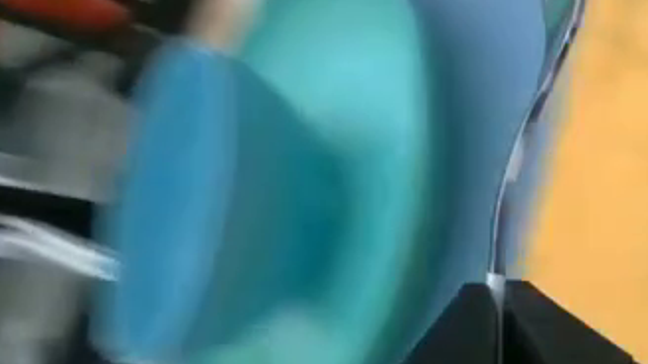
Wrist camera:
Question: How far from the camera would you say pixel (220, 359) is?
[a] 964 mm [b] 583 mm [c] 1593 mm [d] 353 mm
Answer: d

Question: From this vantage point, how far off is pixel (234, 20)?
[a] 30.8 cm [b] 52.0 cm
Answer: b

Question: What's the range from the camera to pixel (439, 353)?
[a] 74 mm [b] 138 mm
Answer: a

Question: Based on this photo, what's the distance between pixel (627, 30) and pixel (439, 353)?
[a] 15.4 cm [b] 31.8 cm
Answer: a

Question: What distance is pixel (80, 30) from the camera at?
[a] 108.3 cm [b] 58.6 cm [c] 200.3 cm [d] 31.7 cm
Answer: b

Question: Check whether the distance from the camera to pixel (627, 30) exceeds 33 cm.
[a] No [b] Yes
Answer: a

